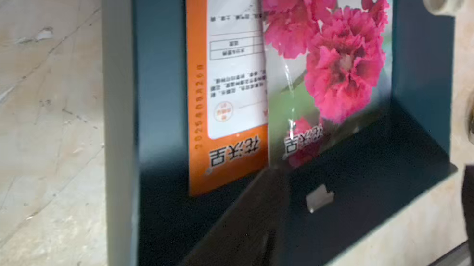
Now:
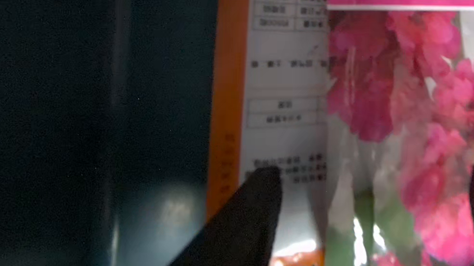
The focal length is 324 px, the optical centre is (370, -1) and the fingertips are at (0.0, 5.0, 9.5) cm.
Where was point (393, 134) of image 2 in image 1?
[301, 53]
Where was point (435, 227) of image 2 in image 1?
[325, 102]
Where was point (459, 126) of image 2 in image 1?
[336, 46]
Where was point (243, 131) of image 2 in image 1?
[208, 62]
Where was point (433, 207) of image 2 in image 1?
[323, 92]
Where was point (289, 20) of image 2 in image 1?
out of view
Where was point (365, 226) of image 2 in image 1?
[287, 107]
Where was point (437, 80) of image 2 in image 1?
[323, 21]
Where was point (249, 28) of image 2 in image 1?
out of view
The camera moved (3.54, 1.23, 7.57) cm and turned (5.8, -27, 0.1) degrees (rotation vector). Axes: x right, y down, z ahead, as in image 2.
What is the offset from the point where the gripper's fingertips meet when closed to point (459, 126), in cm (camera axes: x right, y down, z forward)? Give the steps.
Match in image 1: (336, 46)
Lens distortion: small, but non-square pixels can throw off triangulation
Estimated depth ≈ 12.3 cm
Right of the camera ≈ 3.4 cm
Down from the camera ≈ 4.5 cm
From the fingertips = (right, down, depth) - fingertips = (3.4, 4.5, 12.3) - (0.0, 5.0, 9.5) = (3.4, -0.5, 2.8) cm
Between the fingers? no
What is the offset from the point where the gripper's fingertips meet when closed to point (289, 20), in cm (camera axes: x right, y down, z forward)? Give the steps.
Match in image 1: out of view, so can't triangulate
Estimated depth ≈ 11.6 cm
Right of the camera = (x - centre x) * depth / focal length = (289 - 370) * 11.6 / 324 = -2.9 cm
Down from the camera = (y - centre y) * depth / focal length = (20 - (-1)) * 11.6 / 324 = 0.8 cm
From the fingertips = (right, down, depth) - fingertips = (-2.9, 0.8, 11.6) - (0.0, 5.0, 9.5) = (-2.9, -4.2, 2.1) cm
Between the fingers? no
